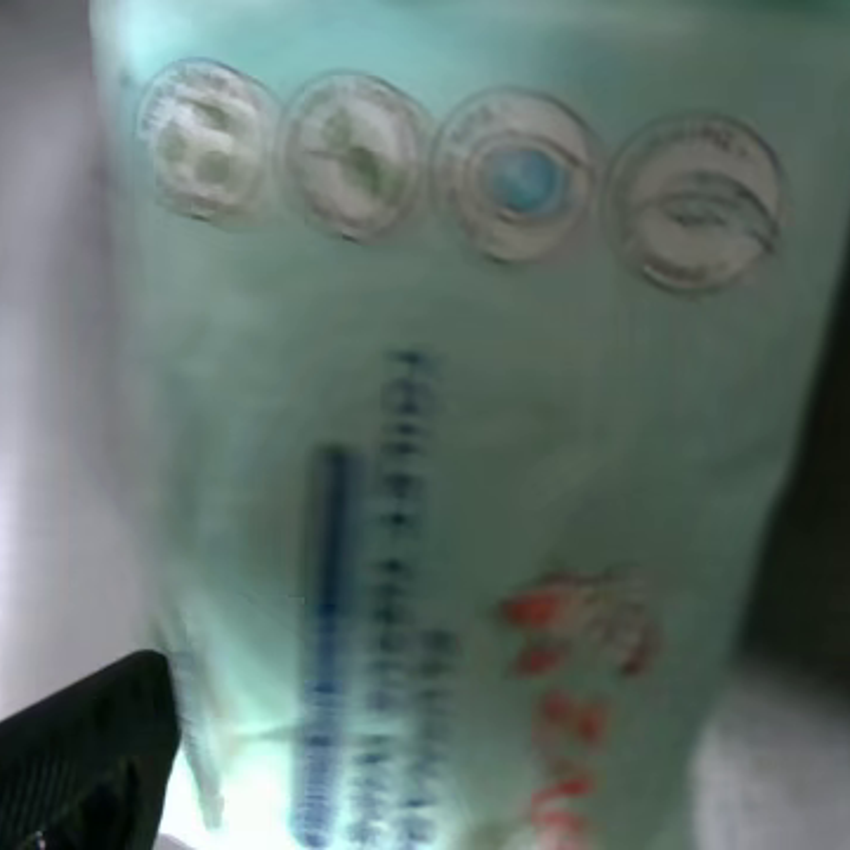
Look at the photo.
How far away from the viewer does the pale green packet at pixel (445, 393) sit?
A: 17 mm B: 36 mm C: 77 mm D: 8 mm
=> C
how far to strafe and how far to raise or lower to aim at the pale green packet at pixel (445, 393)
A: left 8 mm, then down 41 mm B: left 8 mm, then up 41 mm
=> B
